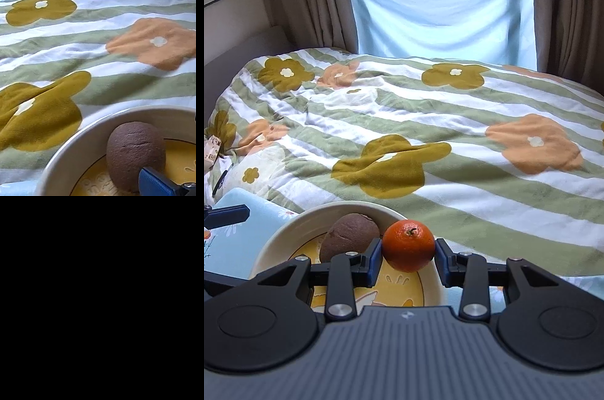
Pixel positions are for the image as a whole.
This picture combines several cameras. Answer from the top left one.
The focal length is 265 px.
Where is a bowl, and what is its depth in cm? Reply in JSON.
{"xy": [49, 185], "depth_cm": 19.3}
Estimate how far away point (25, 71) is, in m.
0.681
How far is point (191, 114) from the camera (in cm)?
21.6
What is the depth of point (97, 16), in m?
0.829
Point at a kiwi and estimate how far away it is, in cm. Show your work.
Position in the image: (136, 156)
Edges: (105, 157), (165, 157)
Apparent size = 165 − 105 = 60 px
Physical size ≈ 4.7 cm
Depth = focal length × physical size ÷ apparent size = 265 × 4.7 ÷ 60 = 20.8 cm
